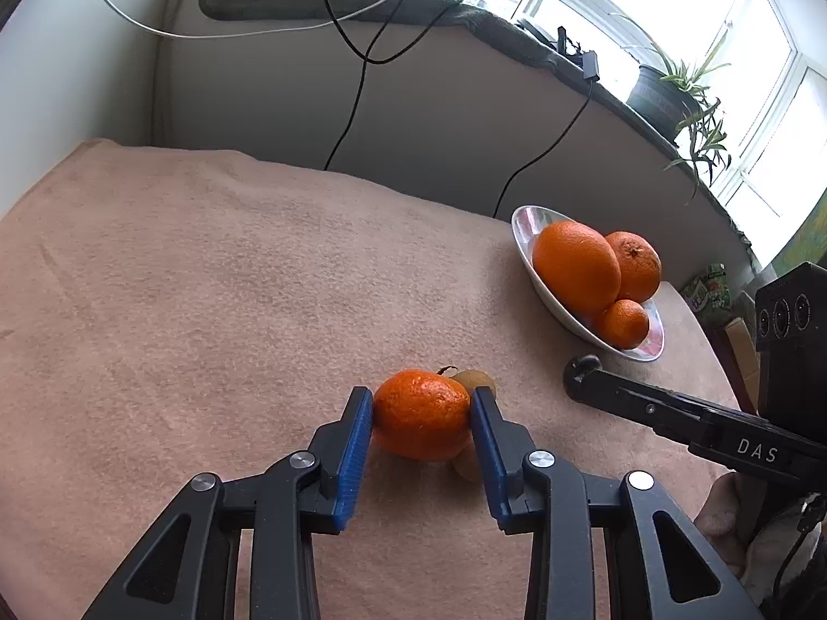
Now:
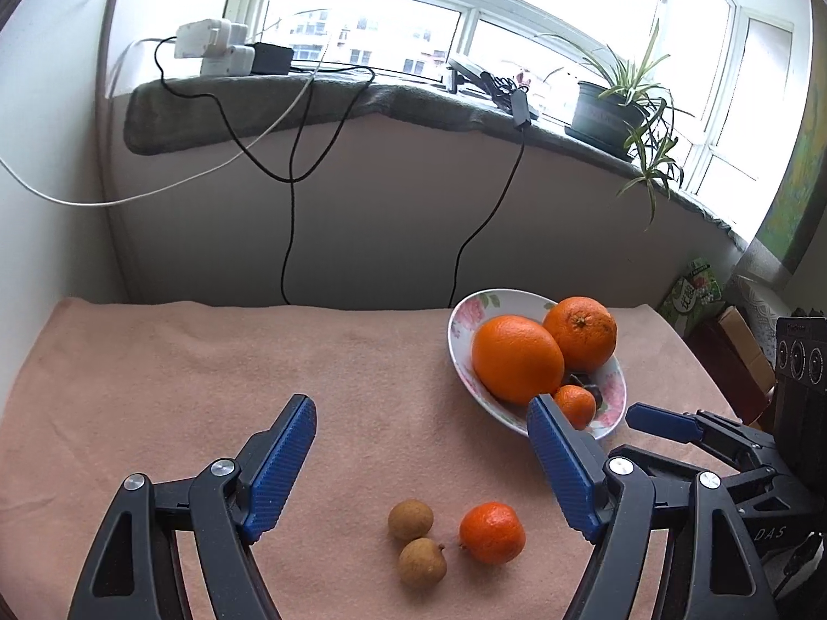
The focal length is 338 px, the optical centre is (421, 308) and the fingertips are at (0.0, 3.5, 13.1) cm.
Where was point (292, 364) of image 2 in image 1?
[346, 218]
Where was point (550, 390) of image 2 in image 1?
[606, 302]
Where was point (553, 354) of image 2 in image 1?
[614, 267]
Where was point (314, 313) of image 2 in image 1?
[370, 186]
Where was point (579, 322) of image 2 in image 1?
[631, 250]
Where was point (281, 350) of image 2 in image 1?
[335, 204]
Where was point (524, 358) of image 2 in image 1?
[589, 261]
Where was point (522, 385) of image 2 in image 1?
[581, 289]
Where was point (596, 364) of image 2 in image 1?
[641, 296]
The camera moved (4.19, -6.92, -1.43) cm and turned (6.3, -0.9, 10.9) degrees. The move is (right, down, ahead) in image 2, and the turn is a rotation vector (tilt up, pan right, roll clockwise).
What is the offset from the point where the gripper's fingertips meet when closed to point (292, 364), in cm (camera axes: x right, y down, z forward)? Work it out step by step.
Same point in image 1: (346, 218)
Lens distortion: too large to triangulate
Depth ≈ 24.3 cm
Right of the camera ≈ -10.0 cm
Down from the camera ≈ 4.3 cm
From the fingertips = (right, down, depth) − fingertips = (-10.0, 4.3, 24.3) − (0.0, 3.5, 13.1) = (-10.0, 0.8, 11.2) cm
Between the fingers? no
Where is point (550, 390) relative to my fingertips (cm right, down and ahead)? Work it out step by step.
Same point in image 1: (606, 302)
Lens distortion: too large to triangulate
Depth ≈ 23.2 cm
Right of the camera ≈ 9.5 cm
Down from the camera ≈ 6.0 cm
From the fingertips = (right, down, depth) − fingertips = (9.5, 6.0, 23.2) − (0.0, 3.5, 13.1) = (9.5, 2.5, 10.1) cm
Between the fingers? no
